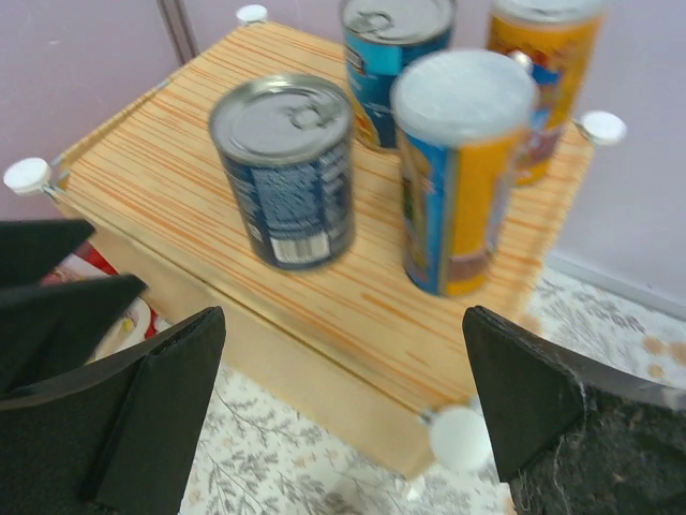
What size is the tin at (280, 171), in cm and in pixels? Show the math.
Actual size ≈ 12.8 cm
Edge pixels: (279, 75), (283, 269)
Size in the image = √((283 − 279)² + (269 − 75)²) = 194 px
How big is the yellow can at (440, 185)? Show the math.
Actual size ≈ 14.7 cm
Edge pixels: (414, 283), (476, 51)
Size in the image = √((476 − 414)² + (283 − 51)²) = 240 px
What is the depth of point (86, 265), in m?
0.55
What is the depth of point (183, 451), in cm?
11.4
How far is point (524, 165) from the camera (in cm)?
32.4
